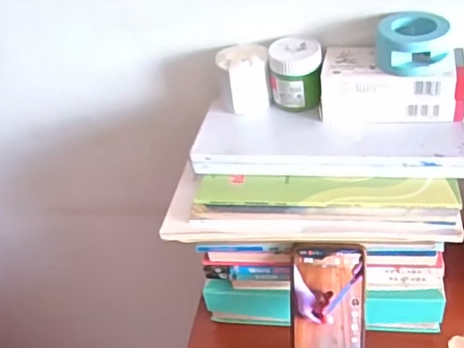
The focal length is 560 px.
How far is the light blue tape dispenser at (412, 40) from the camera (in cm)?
56.9
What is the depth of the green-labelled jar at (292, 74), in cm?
61.8
